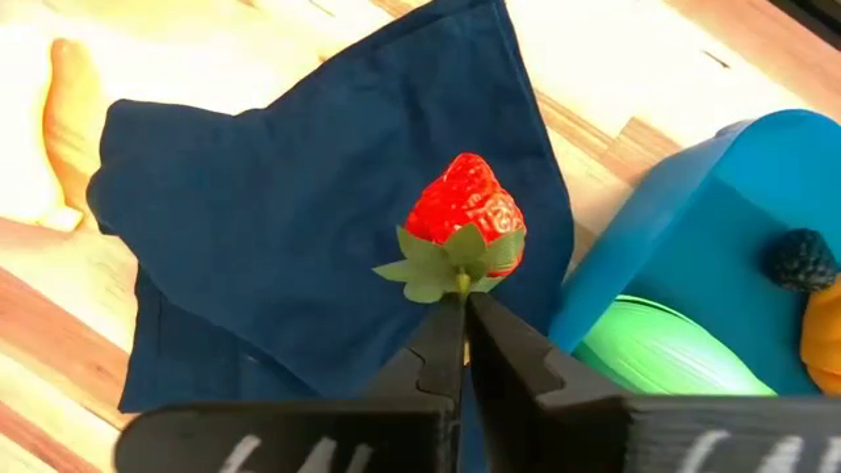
Of the two, the red strawberry and the dark berry, the farther is the dark berry.
Edge to edge, the red strawberry spans 4 cm.
Along the camera's viewing axis, the dark navy cloth is 18 cm out.
